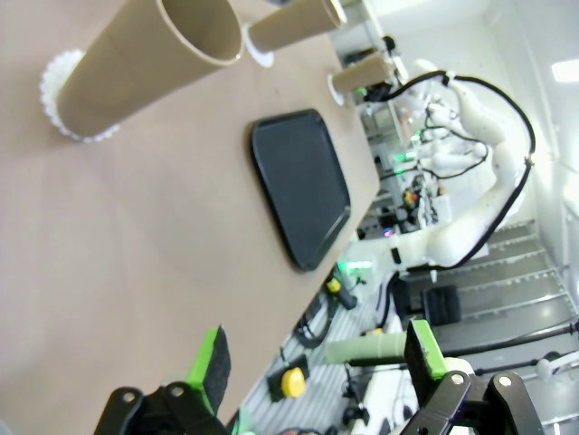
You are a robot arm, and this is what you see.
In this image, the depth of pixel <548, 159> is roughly 3268 mm.
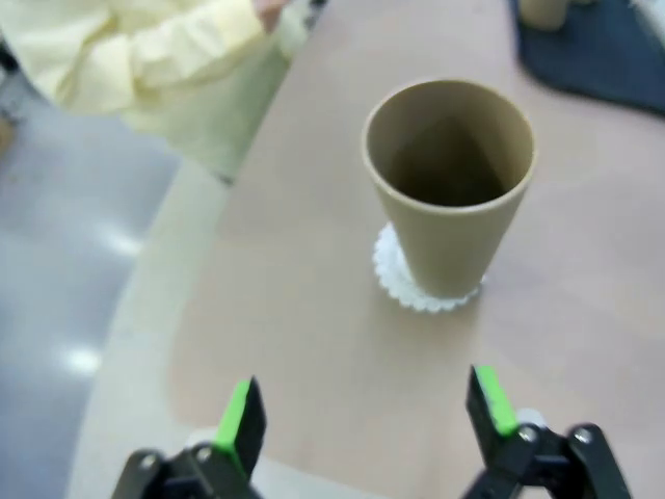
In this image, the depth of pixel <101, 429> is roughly 1200 mm.
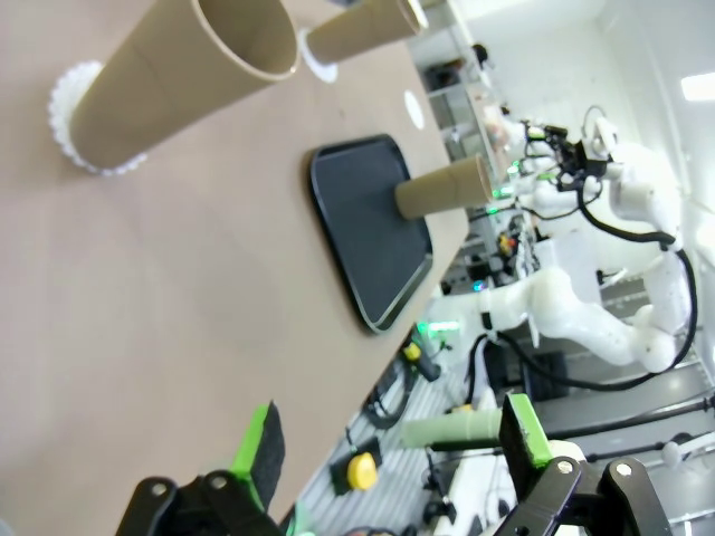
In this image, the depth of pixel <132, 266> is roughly 266 mm.
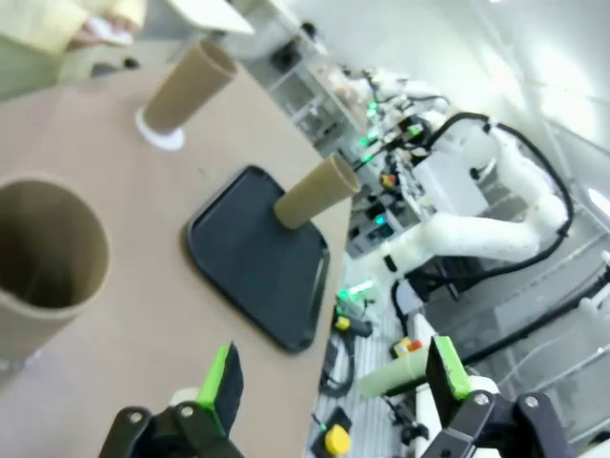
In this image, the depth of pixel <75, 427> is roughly 219 mm.
